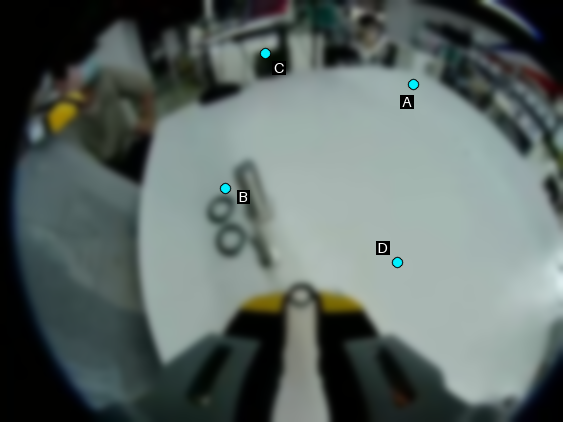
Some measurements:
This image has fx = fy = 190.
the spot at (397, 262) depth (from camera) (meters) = 0.159
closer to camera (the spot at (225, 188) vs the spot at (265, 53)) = spot at (225, 188)
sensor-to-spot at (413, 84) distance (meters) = 0.442
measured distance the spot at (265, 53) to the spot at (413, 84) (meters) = 1.726
